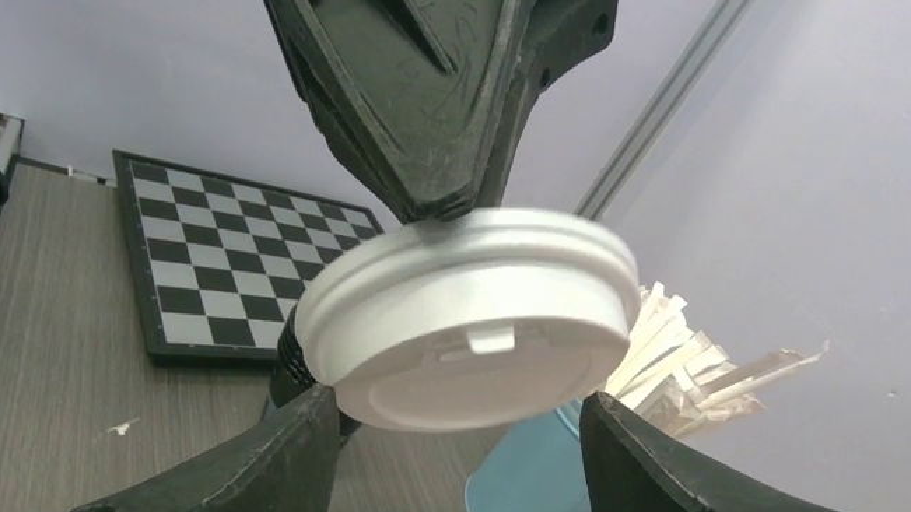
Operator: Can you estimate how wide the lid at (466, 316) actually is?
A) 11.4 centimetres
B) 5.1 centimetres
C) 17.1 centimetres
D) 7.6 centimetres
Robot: D
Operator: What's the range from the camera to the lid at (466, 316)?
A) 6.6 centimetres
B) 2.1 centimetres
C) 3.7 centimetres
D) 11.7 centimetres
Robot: D
